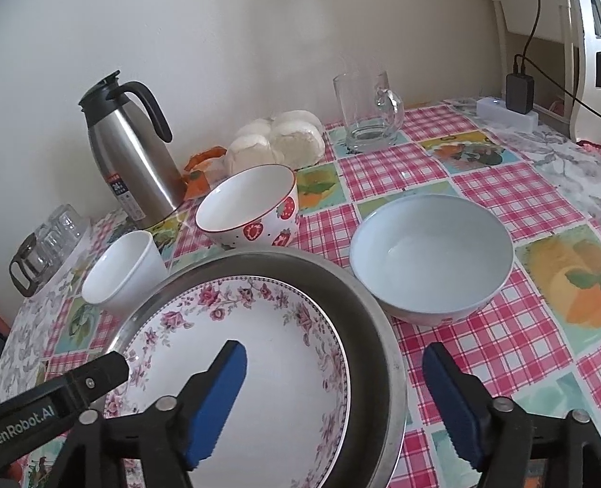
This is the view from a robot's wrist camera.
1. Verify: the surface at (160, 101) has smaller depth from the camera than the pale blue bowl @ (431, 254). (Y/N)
N
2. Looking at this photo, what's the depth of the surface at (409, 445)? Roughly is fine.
It's about 0.14 metres away.
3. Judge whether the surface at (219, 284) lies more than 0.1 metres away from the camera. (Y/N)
Y
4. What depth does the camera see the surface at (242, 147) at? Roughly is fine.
0.40 metres from the camera.
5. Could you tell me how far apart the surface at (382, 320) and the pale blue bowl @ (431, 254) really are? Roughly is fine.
The distance is about 0.09 metres.
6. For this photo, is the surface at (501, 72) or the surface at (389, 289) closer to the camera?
The surface at (389, 289) sits closer.
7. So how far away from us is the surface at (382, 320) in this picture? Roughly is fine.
Estimated at 0.15 metres.
